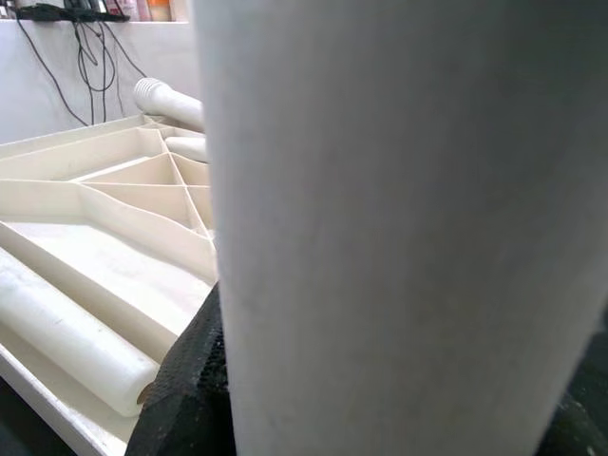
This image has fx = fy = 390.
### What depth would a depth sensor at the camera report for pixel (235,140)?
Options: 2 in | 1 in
2 in

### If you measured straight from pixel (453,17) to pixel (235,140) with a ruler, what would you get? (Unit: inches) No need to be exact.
1 in

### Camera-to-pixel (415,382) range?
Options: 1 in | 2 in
2 in

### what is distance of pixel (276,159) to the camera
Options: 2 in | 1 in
2 in

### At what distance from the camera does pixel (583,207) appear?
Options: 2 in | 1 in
2 in

